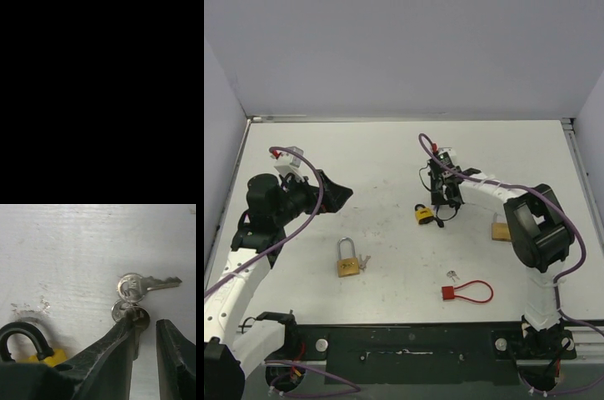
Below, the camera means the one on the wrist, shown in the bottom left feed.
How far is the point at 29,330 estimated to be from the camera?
0.164 meters

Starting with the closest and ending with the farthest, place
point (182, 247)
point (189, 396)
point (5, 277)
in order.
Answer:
point (189, 396)
point (182, 247)
point (5, 277)

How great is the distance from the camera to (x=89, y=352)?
0.093 metres

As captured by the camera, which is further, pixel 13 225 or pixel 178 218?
pixel 13 225

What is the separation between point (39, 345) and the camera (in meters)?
0.164

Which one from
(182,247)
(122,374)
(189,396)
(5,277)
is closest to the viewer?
(189,396)

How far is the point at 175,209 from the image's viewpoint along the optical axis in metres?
0.130

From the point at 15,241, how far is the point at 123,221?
0.068 m

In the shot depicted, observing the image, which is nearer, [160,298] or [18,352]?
[160,298]

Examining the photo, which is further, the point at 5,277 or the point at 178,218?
the point at 5,277

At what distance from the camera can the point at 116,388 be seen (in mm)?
95

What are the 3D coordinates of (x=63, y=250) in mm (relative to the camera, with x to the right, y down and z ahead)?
(-20, -32, 153)

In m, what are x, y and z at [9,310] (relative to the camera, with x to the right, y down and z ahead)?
(-0.057, 0.005, 0.176)

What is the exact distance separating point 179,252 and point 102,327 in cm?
7.1

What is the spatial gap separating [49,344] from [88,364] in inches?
4.14

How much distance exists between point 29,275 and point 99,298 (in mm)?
46

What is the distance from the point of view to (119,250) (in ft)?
0.476

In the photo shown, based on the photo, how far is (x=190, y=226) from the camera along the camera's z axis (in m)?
0.130

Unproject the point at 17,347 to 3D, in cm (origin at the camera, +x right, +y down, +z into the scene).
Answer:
(-5.5, 3.2, 18.5)

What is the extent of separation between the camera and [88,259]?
0.497ft

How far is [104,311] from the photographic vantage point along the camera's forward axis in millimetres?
161

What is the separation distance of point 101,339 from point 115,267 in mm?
57
